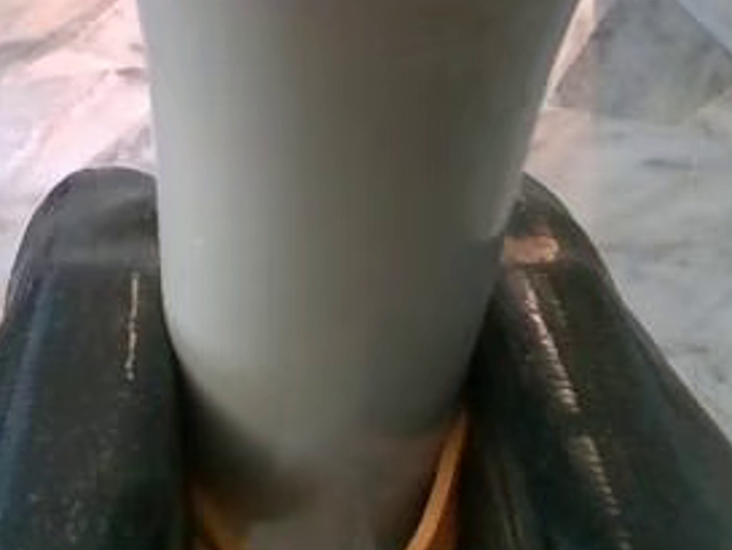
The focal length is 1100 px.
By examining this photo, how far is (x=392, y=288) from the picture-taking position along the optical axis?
6.2 centimetres

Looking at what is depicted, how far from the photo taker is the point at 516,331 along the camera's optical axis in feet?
0.230

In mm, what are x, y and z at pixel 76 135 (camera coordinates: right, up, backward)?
(-397, 191, -1460)

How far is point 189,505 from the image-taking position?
73 mm

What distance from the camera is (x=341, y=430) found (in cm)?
6.9

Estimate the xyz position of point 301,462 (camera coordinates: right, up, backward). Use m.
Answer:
(-0.004, -0.012, -0.071)

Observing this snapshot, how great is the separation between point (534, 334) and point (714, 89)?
4.433ft

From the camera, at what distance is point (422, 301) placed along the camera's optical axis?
64 mm

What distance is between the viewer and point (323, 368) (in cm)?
6.5

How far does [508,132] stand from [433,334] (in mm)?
13

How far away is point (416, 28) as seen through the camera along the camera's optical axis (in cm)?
5.9

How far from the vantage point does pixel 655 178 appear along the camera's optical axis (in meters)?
1.245
